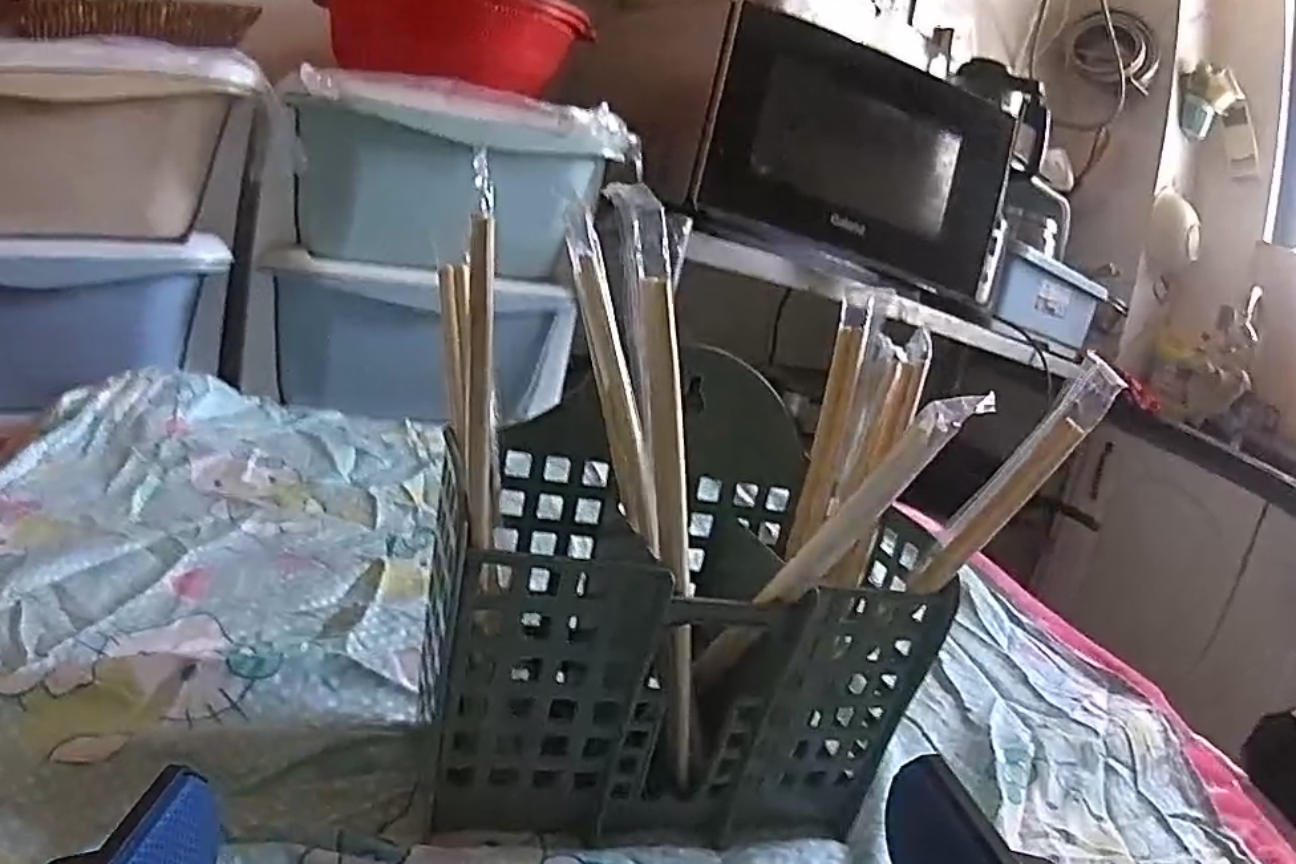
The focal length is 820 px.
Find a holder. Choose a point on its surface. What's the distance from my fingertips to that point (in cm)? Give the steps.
Where the fingertips would meet: at (537, 769), depth ≈ 13.1 cm
Holder: at (545, 628), depth ≈ 24.2 cm
Forward = object depth - fingertip depth = 24.2 - 13.1 = 11.1 cm
Right of the fingertips ≈ 0.2 cm
Down from the fingertips ≈ -1.3 cm
Straight-line distance = √(forward² + right² + down²) = √(11.1² + 0.2² + (-1.3)²) = 11.2 cm
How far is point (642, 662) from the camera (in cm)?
24.9
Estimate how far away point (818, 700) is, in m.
0.270
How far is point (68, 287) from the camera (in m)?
0.594
